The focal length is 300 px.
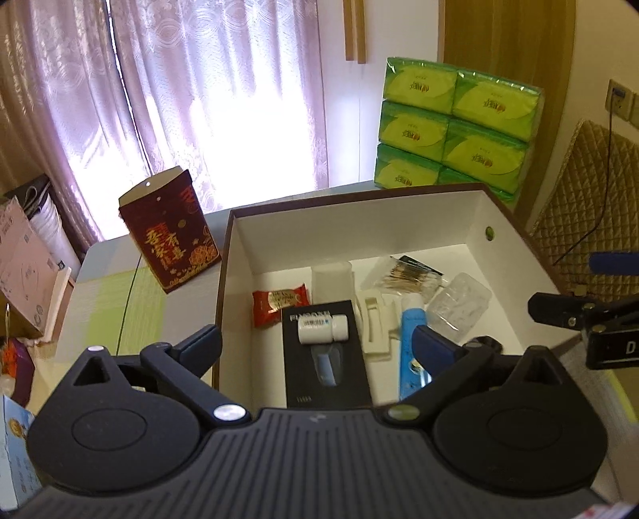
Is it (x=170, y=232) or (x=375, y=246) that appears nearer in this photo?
(x=170, y=232)

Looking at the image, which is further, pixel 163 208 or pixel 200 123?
pixel 200 123

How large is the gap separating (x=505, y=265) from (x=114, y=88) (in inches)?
51.88

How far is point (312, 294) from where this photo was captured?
1.244 ft

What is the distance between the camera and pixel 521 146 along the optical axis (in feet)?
1.067

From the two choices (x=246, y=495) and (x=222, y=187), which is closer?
(x=246, y=495)

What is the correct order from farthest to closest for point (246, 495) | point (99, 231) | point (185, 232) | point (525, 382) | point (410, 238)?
point (99, 231) > point (410, 238) > point (185, 232) > point (525, 382) > point (246, 495)

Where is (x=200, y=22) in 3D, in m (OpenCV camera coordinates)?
(-0.454, -0.891, 0.798)

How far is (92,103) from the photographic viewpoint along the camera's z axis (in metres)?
0.810

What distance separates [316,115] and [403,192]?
0.974 metres

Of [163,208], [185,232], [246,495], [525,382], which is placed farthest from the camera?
[185,232]

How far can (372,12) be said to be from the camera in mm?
556

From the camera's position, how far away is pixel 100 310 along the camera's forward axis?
36.7cm

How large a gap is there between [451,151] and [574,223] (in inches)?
20.76

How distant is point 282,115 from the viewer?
1.135 meters

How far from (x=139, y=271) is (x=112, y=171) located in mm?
940

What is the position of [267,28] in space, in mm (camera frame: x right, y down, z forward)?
(-200, -876, 881)

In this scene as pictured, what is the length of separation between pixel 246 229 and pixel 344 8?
74.9cm

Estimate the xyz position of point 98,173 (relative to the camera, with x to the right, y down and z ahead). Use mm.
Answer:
(-973, -365, 1004)

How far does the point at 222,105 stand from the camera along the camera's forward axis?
41.44 inches

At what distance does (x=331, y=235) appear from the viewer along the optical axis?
0.378m

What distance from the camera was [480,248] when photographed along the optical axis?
385 millimetres

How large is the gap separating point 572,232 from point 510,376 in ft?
2.758
